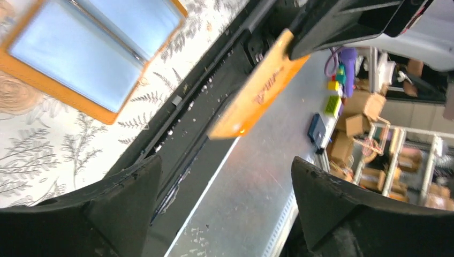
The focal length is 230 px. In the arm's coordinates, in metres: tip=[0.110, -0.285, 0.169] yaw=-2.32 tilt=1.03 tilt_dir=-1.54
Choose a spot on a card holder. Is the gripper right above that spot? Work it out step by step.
Card holder: pixel (65, 53)
Where the gripper would land: (115, 126)
Offset right in the image ≈ -0.040 m
Offset up in the image ≈ 0.072 m
Image right, in the arm's axes = (cos(yaw), sin(yaw)) = (cos(-2.32), sin(-2.32)) = (-0.681, -0.732)
Image up, in the arm's axes = (-sin(yaw), cos(yaw)) = (0.732, -0.681)
Move = offset right * image right + offset up * image up = -0.040 * (-0.681, -0.732) + 0.072 * (0.732, -0.681) = (0.080, -0.020) m
New position = tip + move = (0.110, -0.285) + (0.080, -0.020) = (0.190, -0.305) m
Distance to move = sqrt(0.080^2 + (-0.020)^2) = 0.082 m
Lined up (within 0.02 m)? 0.082 >= 0.02, so no
